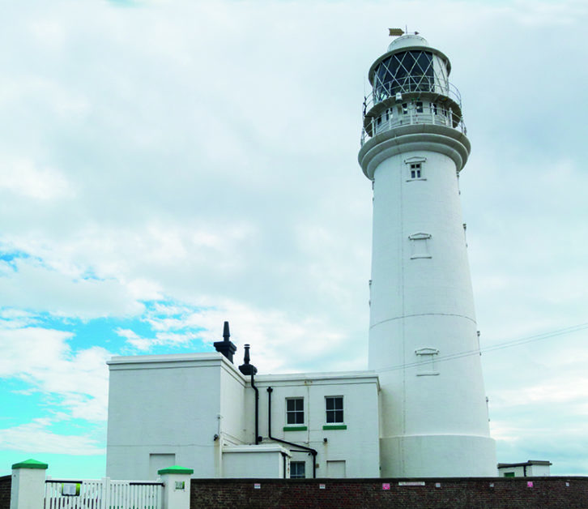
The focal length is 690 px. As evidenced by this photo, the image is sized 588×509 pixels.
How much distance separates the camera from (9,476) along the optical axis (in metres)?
17.8

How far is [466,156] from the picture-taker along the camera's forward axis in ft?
98.6

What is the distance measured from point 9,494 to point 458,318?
16.9 meters

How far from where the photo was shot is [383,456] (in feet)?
85.1

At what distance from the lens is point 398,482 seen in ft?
63.8

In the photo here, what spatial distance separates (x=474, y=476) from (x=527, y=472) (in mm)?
5737

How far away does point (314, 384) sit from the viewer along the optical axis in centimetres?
2639

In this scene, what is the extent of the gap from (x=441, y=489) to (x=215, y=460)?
7482 millimetres

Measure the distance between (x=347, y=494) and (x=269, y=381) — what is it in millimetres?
8115

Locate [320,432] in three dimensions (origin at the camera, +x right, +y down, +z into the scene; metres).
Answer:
(0.98, 6.63, 25.70)

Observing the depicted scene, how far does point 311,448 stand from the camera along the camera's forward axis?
2556cm

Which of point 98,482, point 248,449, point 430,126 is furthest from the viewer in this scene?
point 430,126

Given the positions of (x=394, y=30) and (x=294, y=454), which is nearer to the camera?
(x=294, y=454)

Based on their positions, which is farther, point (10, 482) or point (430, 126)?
point (430, 126)

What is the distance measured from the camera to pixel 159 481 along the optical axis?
18328 millimetres

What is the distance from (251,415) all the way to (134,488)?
9.03 m

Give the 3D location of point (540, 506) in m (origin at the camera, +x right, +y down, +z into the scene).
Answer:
(7.25, 7.41, 20.25)

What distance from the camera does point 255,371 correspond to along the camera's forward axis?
2753 centimetres

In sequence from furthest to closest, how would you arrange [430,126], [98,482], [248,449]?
[430,126], [248,449], [98,482]

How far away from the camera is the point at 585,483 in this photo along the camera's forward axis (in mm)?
21359

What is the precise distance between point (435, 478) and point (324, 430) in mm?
6629

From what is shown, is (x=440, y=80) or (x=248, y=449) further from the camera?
(x=440, y=80)

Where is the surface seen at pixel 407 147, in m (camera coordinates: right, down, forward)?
(4.74, -4.44, 28.73)
